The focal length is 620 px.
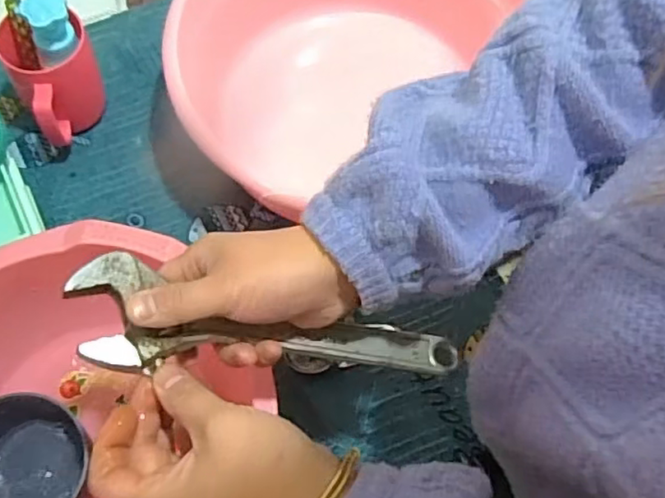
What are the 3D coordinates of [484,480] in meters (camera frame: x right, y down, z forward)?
(0.069, 0.106, 0.283)

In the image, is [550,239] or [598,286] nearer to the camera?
[598,286]

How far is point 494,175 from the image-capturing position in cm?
29.9

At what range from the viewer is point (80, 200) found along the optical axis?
0.599 m

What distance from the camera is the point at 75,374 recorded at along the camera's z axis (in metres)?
0.522

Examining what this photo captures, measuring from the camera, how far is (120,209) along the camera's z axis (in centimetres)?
60.0

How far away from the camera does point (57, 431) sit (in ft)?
1.623

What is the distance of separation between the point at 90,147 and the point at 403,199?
440 mm

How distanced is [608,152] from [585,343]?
97mm

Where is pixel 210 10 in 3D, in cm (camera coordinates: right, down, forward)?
(-11.5, -22.1, 58.1)

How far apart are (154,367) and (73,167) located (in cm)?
37.4

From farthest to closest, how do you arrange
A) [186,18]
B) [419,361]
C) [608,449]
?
[186,18], [419,361], [608,449]

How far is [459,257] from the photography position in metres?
0.309

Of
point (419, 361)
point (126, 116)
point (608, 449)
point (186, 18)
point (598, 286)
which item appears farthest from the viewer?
point (126, 116)

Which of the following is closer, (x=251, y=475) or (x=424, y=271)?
(x=251, y=475)

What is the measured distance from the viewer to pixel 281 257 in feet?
1.042

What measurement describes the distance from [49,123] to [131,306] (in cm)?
32.7

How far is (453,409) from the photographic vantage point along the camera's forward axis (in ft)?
1.792

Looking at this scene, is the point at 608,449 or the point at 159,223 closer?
the point at 608,449

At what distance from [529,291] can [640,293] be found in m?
0.073

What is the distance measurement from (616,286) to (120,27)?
600mm

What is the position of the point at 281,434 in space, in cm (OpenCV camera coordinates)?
(-2.3, 8.5, 27.7)

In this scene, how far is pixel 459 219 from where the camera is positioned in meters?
0.311
